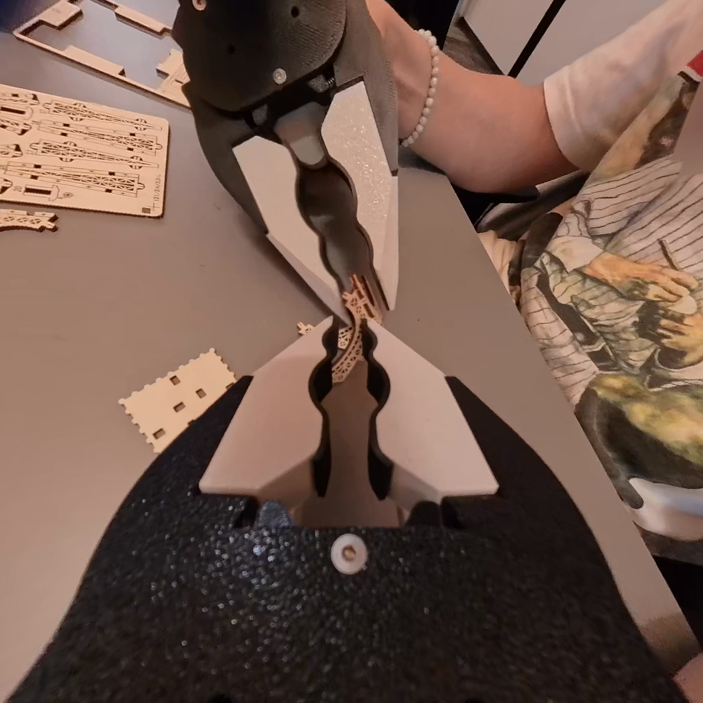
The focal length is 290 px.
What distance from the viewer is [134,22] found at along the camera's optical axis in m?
0.239

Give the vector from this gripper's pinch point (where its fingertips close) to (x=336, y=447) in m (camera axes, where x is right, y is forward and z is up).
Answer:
(-0.008, 0.005, -0.065)

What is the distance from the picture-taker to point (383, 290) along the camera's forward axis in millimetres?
153

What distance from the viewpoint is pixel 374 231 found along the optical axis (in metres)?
0.143

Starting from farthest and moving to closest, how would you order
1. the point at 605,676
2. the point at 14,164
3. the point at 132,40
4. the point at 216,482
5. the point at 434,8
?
1. the point at 434,8
2. the point at 132,40
3. the point at 14,164
4. the point at 216,482
5. the point at 605,676

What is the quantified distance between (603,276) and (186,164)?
337mm

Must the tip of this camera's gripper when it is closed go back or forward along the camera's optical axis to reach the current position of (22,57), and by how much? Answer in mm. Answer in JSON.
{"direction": "forward", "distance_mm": 40}

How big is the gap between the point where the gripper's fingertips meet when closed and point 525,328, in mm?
169

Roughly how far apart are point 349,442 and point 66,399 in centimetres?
13.1

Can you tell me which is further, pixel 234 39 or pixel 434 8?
pixel 434 8

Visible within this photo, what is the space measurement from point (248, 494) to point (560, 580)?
6.0 centimetres

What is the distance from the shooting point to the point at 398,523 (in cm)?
15.1

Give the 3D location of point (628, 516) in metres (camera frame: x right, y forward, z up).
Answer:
(0.187, 0.199, -0.111)

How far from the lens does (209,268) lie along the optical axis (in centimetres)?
17.6

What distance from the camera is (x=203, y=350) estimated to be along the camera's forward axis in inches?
6.15

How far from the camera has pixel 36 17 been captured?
205mm

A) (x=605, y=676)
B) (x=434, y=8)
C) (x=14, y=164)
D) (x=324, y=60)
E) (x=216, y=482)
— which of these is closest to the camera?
(x=605, y=676)

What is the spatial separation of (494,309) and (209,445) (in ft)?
0.768

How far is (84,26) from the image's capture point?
0.221 m

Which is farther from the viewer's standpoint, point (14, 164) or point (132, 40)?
point (132, 40)

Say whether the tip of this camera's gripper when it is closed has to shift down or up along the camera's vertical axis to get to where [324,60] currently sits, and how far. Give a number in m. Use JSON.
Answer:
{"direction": "up", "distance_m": 0.108}

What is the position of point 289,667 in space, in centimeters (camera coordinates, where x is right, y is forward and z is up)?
(-0.8, 3.9, -4.2)

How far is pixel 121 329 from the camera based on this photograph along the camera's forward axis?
0.147 meters

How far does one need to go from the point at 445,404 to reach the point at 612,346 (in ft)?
0.785

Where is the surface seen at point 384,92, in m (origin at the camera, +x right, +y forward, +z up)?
(0.014, 0.129, 0.113)

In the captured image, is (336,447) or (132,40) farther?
(132,40)
